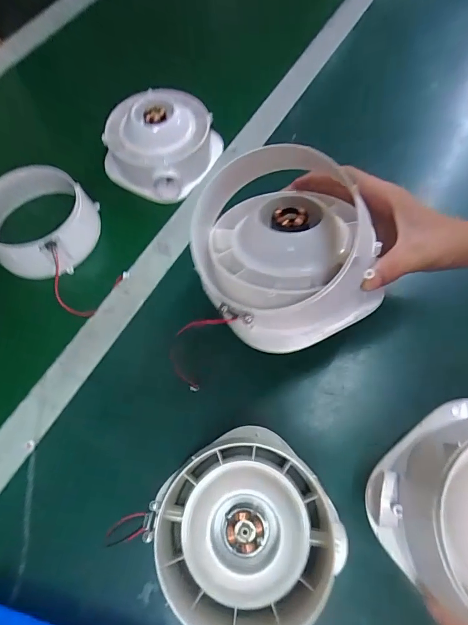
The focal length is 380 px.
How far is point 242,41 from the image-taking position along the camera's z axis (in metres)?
0.999

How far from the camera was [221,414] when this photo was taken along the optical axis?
399mm

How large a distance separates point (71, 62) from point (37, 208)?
396 mm

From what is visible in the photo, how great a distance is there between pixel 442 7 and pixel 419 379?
0.707 meters

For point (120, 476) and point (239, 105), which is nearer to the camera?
point (120, 476)

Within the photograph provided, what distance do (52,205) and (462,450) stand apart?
0.505 m

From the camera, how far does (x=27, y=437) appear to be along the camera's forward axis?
0.358 meters

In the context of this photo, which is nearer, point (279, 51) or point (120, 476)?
point (120, 476)

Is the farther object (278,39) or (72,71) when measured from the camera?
(278,39)

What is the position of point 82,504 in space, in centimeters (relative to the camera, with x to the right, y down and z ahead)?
(-14.0, 17.7, 35.0)

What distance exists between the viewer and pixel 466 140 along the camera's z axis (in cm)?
88.8

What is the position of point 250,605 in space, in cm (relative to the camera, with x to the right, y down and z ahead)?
(1.2, 20.2, 26.2)

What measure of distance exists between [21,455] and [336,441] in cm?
31.3

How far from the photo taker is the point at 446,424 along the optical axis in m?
0.288

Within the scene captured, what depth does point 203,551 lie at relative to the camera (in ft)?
0.879

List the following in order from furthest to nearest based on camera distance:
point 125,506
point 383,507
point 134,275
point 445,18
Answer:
point 445,18
point 134,275
point 125,506
point 383,507

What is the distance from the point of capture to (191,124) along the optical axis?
0.470 meters

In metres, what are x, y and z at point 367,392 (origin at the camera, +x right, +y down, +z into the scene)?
(0.147, 0.088, 0.419)

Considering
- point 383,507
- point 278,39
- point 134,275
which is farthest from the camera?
point 278,39

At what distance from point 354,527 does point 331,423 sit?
0.099m

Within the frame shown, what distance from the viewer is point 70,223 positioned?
413 mm

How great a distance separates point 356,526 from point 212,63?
44.13 inches

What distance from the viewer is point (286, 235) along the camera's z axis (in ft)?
0.899
